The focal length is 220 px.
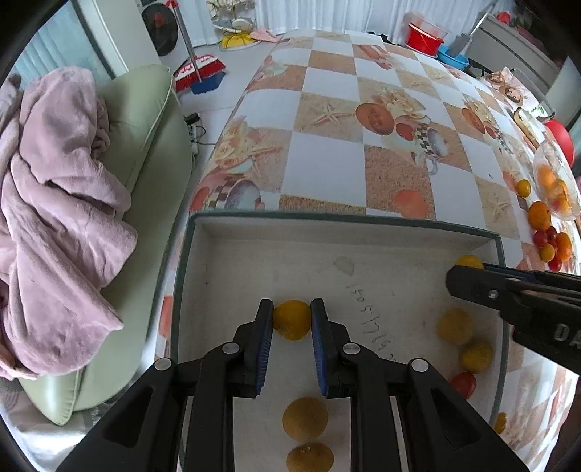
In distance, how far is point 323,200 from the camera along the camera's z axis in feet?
0.517

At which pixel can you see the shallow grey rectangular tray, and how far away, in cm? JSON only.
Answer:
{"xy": [341, 217], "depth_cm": 11.4}

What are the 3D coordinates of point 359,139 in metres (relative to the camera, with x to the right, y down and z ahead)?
(0.060, -0.097, 0.178)

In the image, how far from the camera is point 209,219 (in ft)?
0.376

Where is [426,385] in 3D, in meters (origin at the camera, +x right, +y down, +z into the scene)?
(0.043, 0.045, 0.053)

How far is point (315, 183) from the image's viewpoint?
0.530ft

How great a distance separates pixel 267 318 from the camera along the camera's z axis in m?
0.100

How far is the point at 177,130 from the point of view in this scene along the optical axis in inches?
20.83

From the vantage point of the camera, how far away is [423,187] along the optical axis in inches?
6.41

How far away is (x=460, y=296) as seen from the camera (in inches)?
4.00

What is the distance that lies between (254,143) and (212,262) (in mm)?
103

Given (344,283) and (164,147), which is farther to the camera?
(164,147)

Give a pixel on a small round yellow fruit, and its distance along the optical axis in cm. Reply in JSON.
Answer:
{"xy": [291, 318], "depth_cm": 11.2}

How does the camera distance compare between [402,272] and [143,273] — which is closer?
[402,272]

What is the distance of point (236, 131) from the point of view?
17.6cm

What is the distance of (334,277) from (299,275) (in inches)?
0.83

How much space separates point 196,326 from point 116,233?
27.6 centimetres

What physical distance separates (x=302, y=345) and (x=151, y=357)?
2.479 feet

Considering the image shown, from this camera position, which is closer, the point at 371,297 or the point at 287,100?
the point at 371,297
